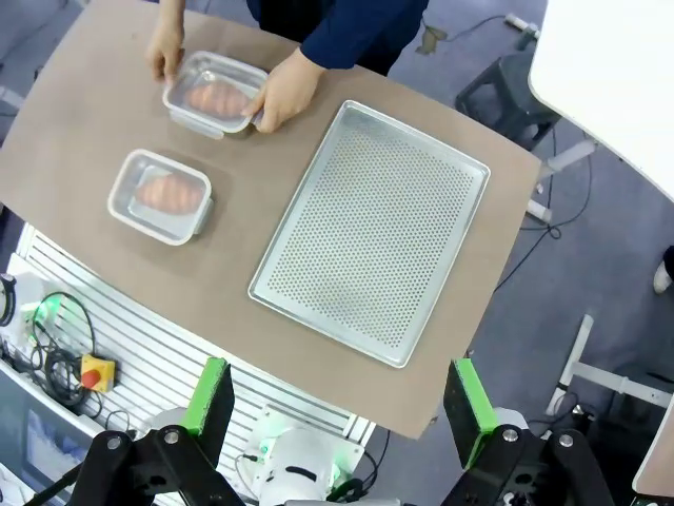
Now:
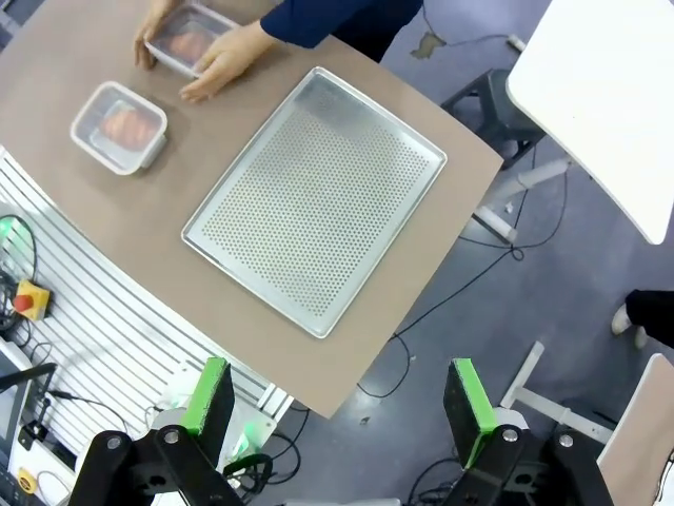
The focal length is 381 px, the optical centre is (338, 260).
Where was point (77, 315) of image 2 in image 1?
[147, 380]
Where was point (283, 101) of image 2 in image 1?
[322, 141]
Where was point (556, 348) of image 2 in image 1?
[605, 317]
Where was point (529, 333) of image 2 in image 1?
[577, 307]
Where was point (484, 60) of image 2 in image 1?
[490, 46]
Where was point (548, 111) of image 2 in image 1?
[572, 102]
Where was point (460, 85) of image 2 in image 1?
[472, 76]
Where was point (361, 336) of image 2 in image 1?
[437, 358]
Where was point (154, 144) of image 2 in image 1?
[203, 209]
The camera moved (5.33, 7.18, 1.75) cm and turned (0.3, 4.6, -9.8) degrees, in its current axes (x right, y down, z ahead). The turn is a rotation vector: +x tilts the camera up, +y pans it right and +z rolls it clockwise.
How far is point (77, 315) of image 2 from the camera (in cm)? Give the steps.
In image 1: (147, 380)
Lens distortion: too large to triangulate
Depth by eye ≈ 73.0 cm
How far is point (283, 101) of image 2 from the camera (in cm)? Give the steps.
In image 1: (322, 141)
Lens distortion: too large to triangulate
Depth by eye ≈ 64.8 cm
